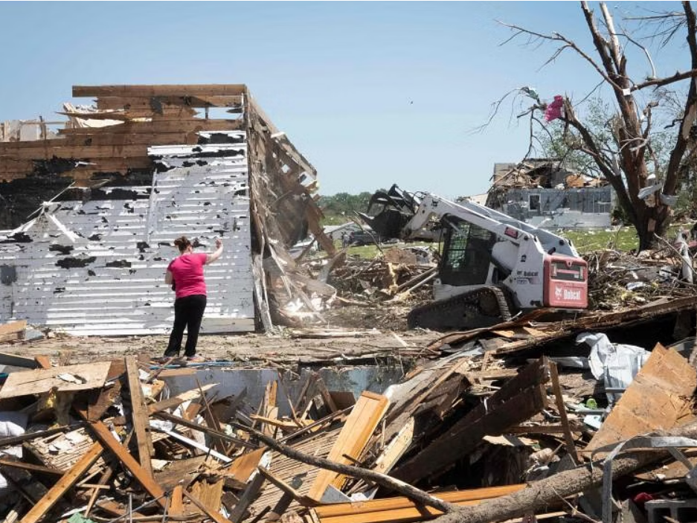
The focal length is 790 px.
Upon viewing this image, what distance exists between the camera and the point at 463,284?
13.5 m

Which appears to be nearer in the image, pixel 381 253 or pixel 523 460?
pixel 523 460

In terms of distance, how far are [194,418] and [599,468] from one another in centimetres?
434

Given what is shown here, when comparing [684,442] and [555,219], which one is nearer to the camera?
[684,442]

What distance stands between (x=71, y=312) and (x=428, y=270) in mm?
7981

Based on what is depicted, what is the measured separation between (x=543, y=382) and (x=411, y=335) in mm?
7387

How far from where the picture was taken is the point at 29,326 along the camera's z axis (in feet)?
46.1

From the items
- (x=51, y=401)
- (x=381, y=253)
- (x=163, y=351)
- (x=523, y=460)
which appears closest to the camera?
(x=523, y=460)

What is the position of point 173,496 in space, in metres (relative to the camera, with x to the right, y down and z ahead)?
(-1.29, 1.74, 5.88)

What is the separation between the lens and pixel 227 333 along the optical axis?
13712 millimetres

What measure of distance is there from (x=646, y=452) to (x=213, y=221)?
10.5m

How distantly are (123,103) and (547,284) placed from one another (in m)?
8.01

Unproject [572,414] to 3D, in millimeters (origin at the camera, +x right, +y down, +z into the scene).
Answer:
(1742, 1192, 6124)

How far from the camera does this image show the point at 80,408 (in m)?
6.89

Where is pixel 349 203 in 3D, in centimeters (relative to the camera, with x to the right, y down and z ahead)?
(14, -526, 7176)

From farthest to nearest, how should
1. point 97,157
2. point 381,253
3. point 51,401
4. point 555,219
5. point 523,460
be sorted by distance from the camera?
point 555,219, point 381,253, point 97,157, point 51,401, point 523,460

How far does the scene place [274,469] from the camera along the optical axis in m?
6.30

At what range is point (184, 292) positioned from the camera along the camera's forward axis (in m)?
10.1

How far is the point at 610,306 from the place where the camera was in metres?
13.7

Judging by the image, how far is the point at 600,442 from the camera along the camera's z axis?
5207 mm

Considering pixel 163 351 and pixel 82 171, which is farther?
pixel 82 171

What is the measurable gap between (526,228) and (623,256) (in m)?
4.50

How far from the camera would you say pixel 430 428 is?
250 inches
